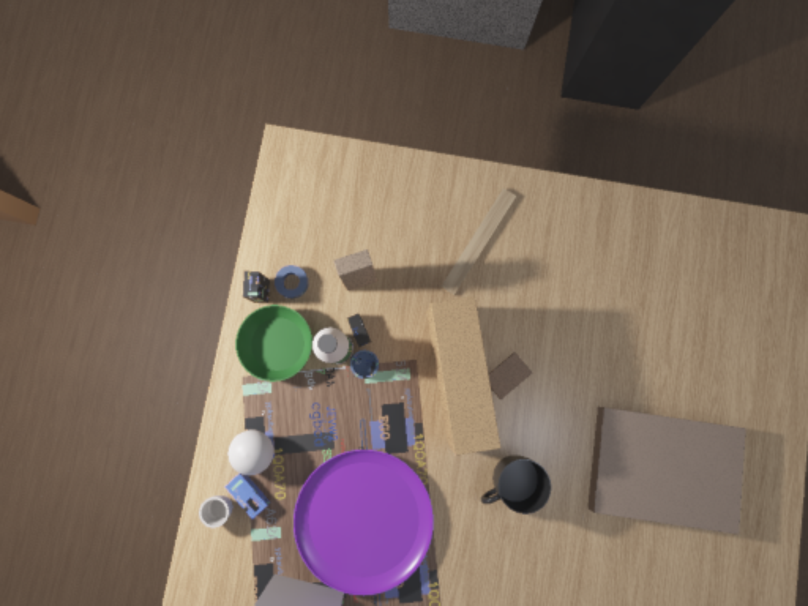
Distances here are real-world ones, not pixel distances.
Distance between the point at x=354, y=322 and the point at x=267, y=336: 6.3 inches
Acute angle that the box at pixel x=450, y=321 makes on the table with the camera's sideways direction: 81°
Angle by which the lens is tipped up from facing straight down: 8°
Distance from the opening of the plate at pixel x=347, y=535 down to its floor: 0.6 inches
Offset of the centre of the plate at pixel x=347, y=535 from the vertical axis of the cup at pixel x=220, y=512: 9.8 inches
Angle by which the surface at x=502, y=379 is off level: 0°
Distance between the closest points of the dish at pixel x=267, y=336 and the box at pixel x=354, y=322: 2.6 inches
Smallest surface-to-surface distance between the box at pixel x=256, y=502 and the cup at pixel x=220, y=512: 0.5 inches
